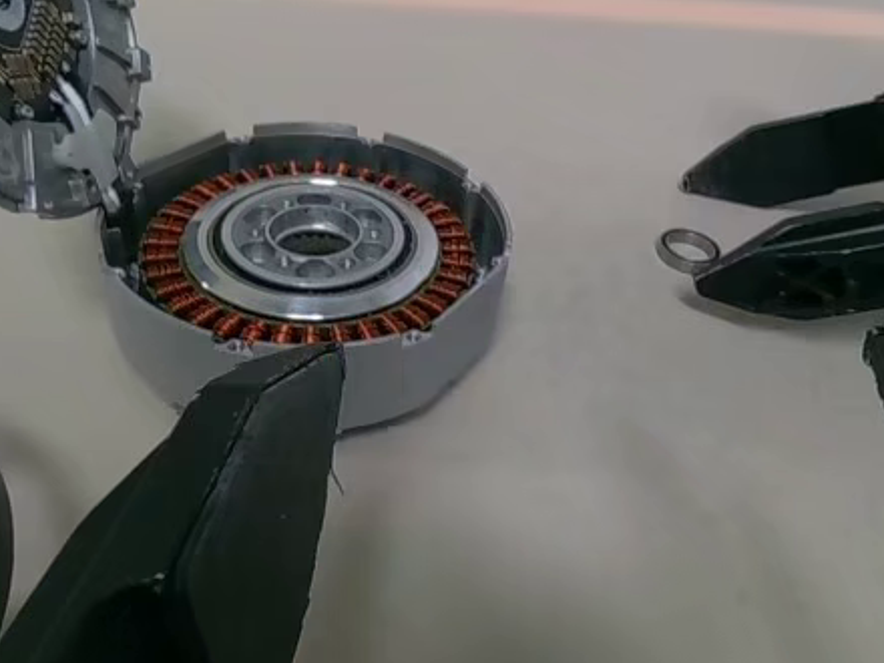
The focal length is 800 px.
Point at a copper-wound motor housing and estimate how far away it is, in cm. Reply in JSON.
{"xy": [286, 236], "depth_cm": 17.0}
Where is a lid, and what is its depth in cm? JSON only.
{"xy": [15, 63], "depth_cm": 13.7}
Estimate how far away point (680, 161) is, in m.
0.28
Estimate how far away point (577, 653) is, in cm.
13.0
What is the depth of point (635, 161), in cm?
27.3
